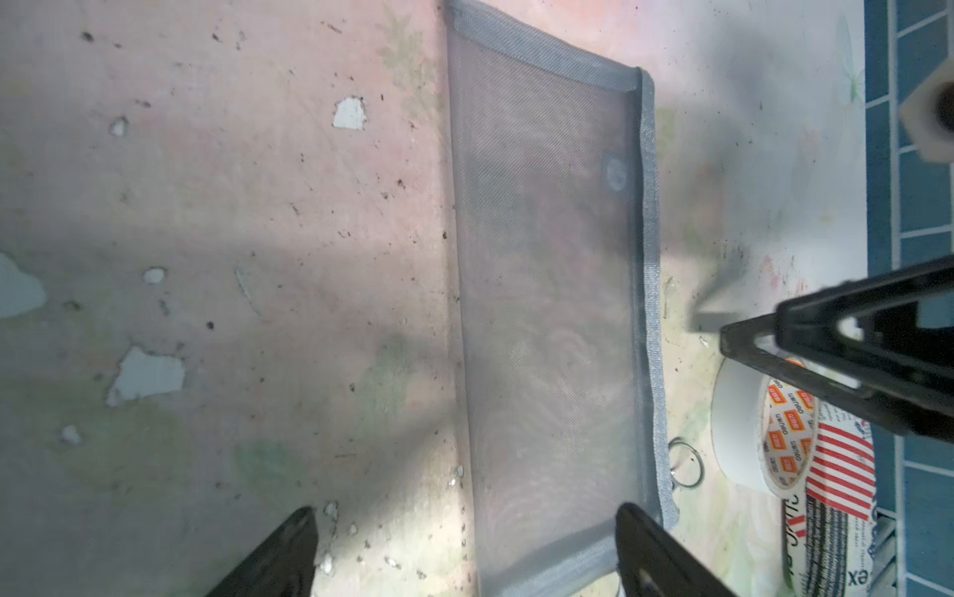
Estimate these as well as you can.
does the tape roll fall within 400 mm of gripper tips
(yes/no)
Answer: yes
